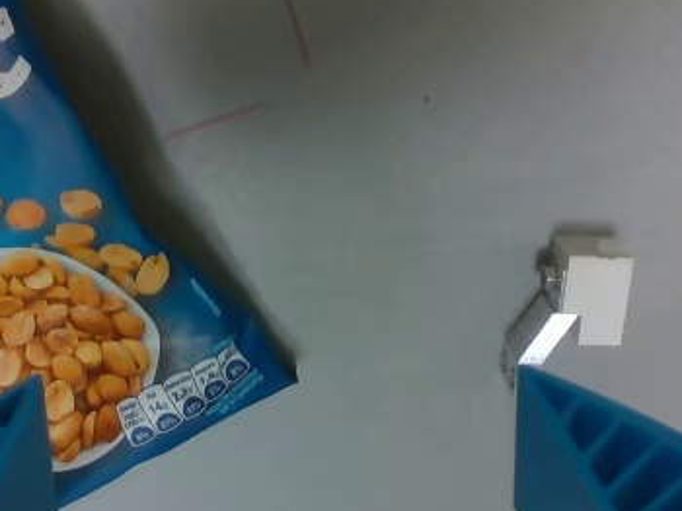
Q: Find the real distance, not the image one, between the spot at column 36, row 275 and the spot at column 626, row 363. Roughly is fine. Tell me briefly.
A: Somewhere around 21 centimeters.
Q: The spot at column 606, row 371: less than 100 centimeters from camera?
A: Yes.
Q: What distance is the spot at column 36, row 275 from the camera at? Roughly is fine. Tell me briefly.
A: Around 35 centimeters.
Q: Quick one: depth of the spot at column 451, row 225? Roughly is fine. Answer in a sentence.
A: I'd estimate 39 centimeters.
